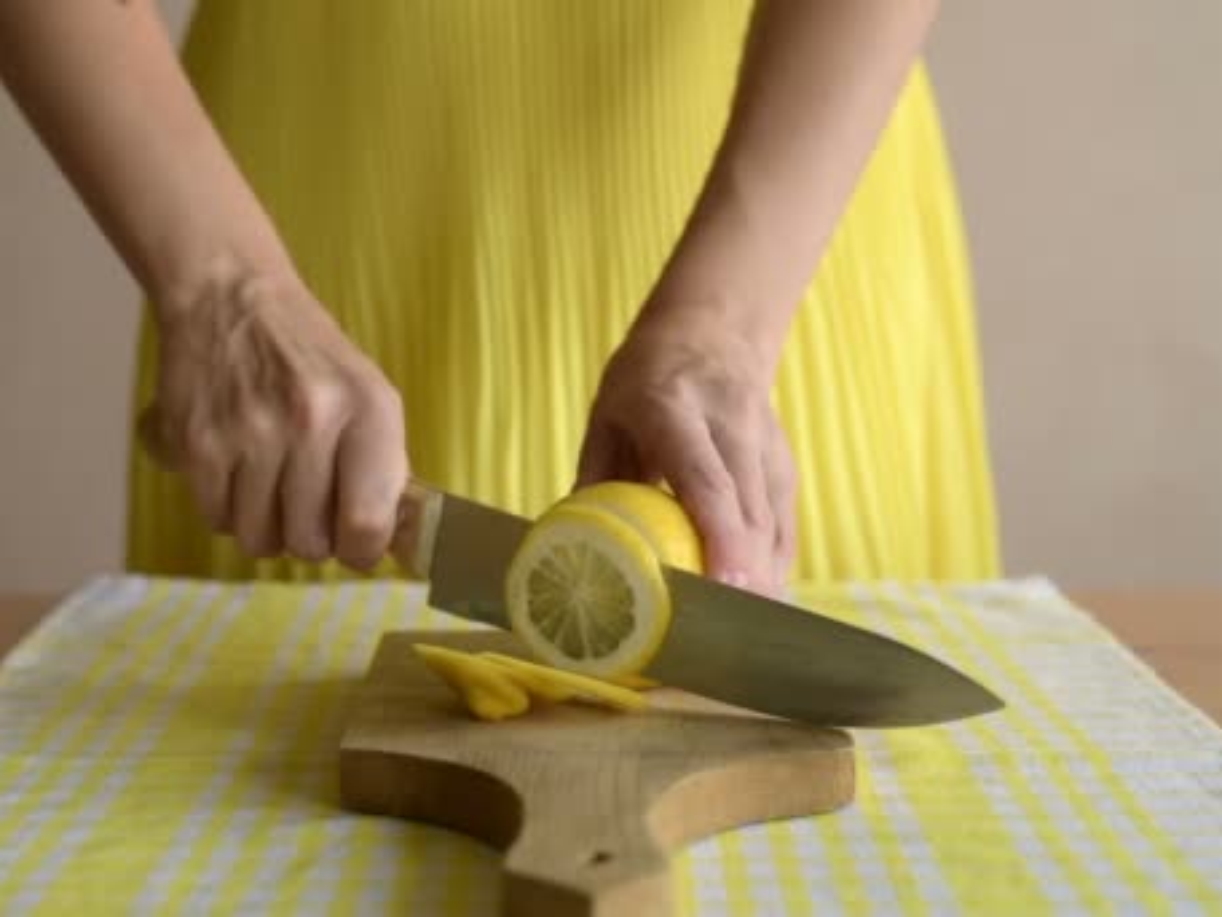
(1) Planning a pinch grasp: is the lemon at pixel 601,577 narrower than the 9.7 centimeters finger gap? Write 1 for yes and 0 for no.
Solution: 1
(2) How far away does the knife at pixel 703,631 sit from the point where this was shot, in cm? A rough figure will do.
Solution: around 86 centimeters
(3) What is the distance between the camera and the lemon at pixel 601,577, in cm? A rough figure will do.
Solution: around 86 centimeters
